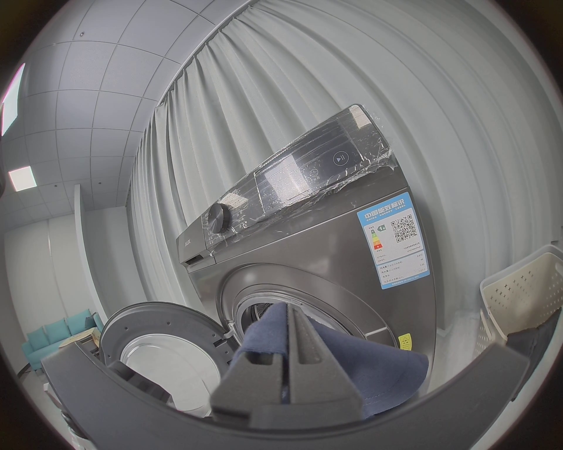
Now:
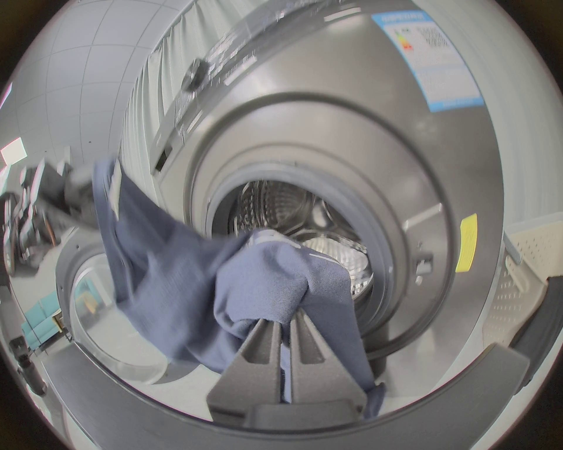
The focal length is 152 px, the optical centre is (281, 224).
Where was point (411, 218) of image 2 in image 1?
[369, 332]
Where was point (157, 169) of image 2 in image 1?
[188, 263]
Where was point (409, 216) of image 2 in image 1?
[368, 331]
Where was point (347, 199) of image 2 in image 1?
[331, 323]
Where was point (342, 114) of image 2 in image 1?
[327, 283]
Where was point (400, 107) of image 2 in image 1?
[362, 284]
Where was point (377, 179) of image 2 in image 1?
[348, 314]
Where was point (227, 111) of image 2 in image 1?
[250, 260]
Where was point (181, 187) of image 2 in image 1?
[213, 288]
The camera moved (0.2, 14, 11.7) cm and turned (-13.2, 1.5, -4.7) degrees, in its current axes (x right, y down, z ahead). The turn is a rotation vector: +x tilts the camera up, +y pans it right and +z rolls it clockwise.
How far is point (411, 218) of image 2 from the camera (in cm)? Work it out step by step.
Same point in image 1: (369, 332)
Lens distortion: too large to triangulate
Depth ~ 11.6 cm
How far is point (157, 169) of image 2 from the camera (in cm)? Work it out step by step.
Same point in image 1: (188, 263)
Lens distortion: too large to triangulate
Depth ~ 29.9 cm
